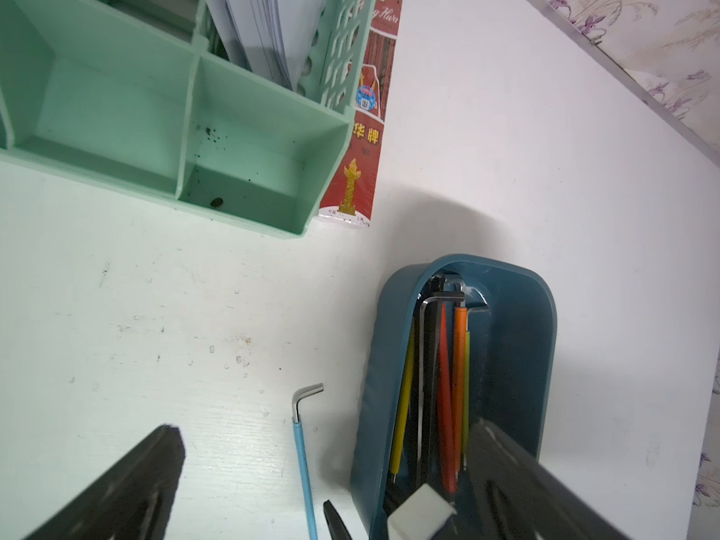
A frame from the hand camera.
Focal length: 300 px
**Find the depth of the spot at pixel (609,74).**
0.438 m

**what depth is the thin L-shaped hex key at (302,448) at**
0.257 m

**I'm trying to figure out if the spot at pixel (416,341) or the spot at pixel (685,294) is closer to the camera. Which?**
the spot at pixel (416,341)

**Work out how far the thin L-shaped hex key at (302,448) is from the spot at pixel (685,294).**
0.650 m

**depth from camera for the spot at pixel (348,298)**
0.275 m

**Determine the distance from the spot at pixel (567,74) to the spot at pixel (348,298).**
0.381 m

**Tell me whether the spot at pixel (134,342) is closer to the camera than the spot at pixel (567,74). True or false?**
true

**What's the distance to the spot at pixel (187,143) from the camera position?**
0.156 m

